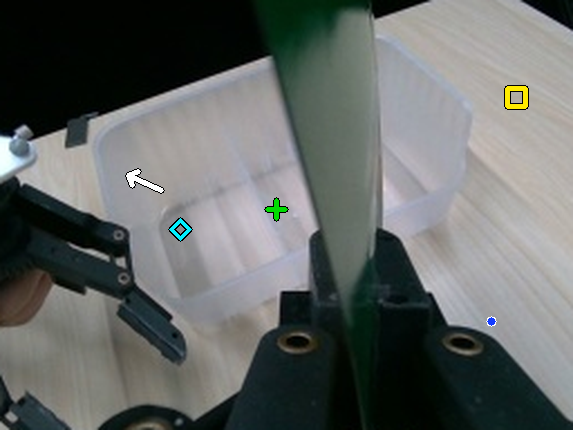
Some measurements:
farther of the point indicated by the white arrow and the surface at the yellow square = the surface at the yellow square
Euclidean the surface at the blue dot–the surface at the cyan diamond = 10 inches
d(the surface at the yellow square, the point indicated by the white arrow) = 14 inches
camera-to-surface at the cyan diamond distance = 16 inches
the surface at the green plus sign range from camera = 16 inches
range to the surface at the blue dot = 12 inches
